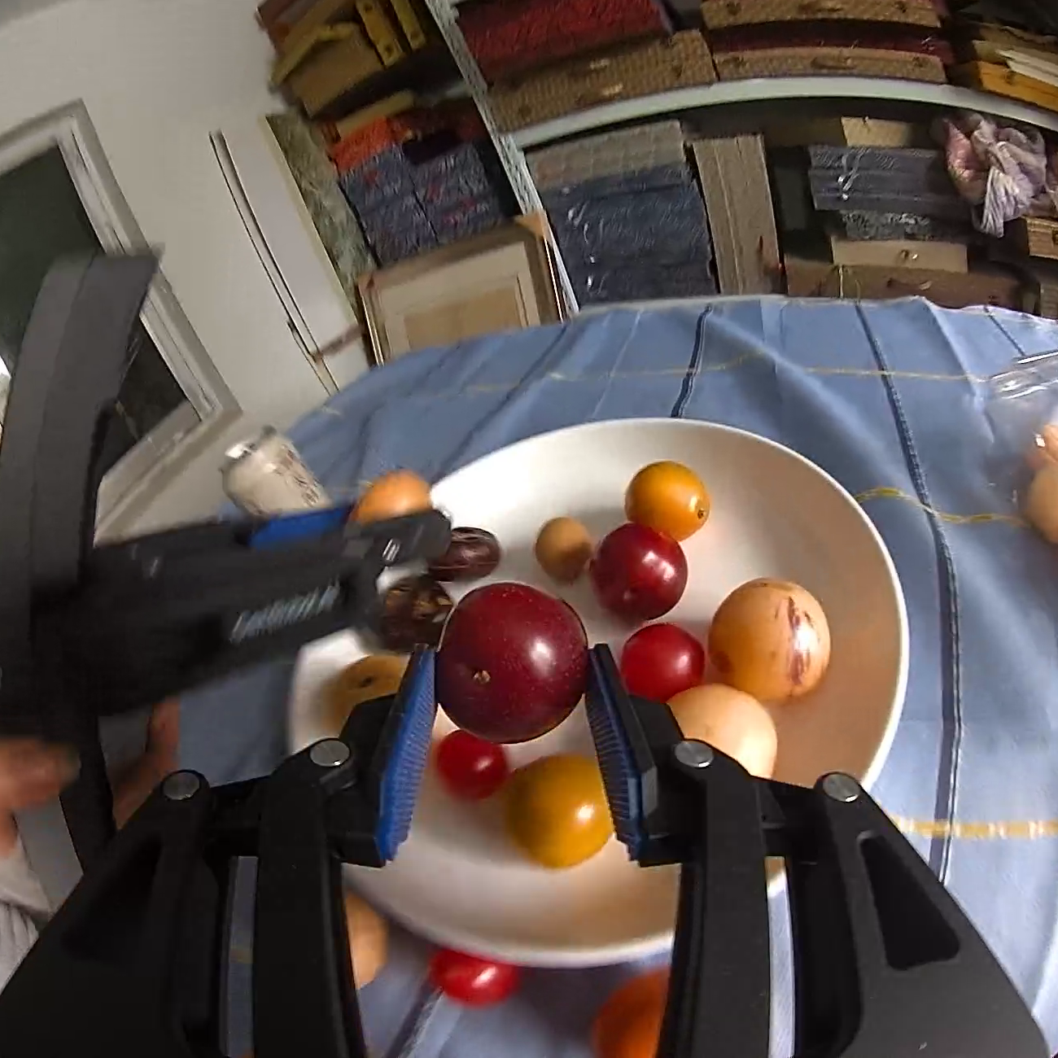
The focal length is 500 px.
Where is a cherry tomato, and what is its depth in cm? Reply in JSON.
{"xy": [474, 766], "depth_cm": 16.0}
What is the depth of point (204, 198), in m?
0.96
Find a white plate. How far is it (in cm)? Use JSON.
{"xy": [460, 887], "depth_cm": 13.6}
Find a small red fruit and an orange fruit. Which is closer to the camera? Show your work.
Small red fruit: pixel (636, 567), depth ≈ 18.6 cm
Orange fruit: pixel (668, 497), depth ≈ 20.8 cm
Comparison: 18.6 < 20.8
Closer: small red fruit
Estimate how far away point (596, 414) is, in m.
0.36
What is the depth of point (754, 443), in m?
0.22
